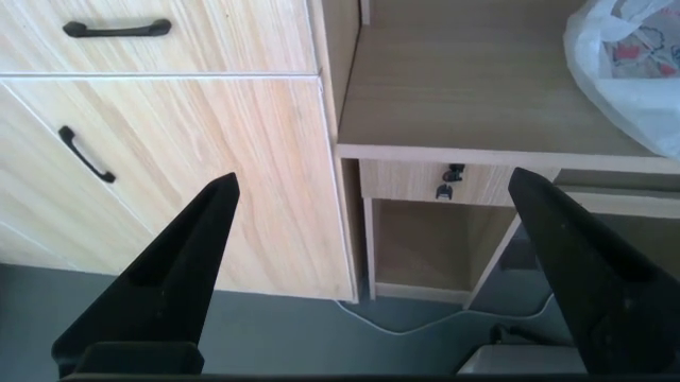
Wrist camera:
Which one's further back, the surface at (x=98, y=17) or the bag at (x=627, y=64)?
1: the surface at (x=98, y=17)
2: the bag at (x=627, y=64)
2
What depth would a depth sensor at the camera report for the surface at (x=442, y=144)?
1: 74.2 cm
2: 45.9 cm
2
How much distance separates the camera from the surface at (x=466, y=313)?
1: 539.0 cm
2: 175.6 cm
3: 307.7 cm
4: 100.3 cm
4
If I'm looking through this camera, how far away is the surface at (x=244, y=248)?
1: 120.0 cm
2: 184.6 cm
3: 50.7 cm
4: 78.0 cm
4
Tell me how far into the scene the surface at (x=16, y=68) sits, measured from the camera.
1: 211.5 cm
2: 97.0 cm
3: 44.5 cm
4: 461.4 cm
3
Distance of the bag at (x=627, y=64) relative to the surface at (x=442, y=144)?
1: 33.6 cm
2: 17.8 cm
1
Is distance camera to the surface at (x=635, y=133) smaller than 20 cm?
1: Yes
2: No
2
